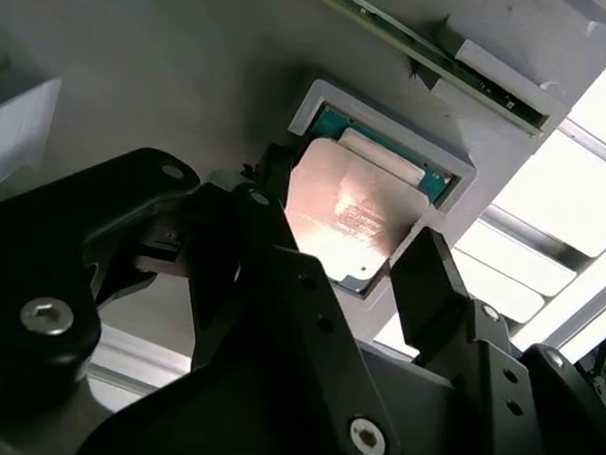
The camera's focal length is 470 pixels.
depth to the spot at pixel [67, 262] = 73 millimeters
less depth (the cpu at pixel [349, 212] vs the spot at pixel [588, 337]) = the cpu at pixel [349, 212]
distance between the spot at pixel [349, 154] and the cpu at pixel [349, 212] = 19 millimeters
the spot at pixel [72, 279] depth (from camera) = 71 millimeters
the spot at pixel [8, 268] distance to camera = 68 millimeters
